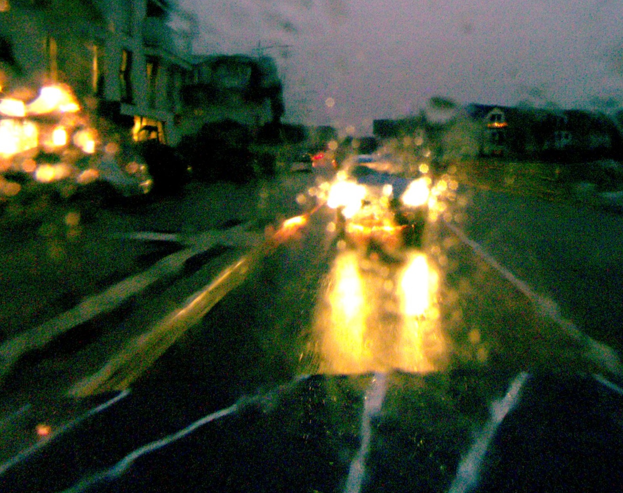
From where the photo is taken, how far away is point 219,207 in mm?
12518

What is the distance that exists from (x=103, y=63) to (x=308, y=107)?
96.4ft

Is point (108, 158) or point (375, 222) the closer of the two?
point (375, 222)

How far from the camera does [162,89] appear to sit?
2378 cm

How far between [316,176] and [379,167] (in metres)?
21.5

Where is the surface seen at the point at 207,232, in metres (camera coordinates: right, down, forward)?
(-1.94, -0.33, 8.86)

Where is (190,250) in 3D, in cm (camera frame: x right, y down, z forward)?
(-184, 1, 730)

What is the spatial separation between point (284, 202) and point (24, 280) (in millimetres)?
9234

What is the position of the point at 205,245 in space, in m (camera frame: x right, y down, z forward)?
(-1.73, -0.09, 7.80)

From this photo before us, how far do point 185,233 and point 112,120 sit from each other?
11912 millimetres

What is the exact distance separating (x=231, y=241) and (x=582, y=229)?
23.4 feet

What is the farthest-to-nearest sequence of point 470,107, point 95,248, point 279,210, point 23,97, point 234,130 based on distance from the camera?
point 470,107 → point 234,130 → point 23,97 → point 279,210 → point 95,248

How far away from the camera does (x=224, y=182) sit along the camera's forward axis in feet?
65.8

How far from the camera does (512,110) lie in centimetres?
5546

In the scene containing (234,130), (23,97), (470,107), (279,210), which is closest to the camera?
(279,210)

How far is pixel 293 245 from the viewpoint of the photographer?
8.42 meters

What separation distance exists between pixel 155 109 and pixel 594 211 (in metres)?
21.3

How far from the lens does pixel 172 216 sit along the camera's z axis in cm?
1089

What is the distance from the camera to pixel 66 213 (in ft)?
35.9

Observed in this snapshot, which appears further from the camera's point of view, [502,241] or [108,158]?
[108,158]

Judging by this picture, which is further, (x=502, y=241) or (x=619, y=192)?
(x=619, y=192)

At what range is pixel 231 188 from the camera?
18.2 metres

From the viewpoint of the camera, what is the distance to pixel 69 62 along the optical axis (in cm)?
1619
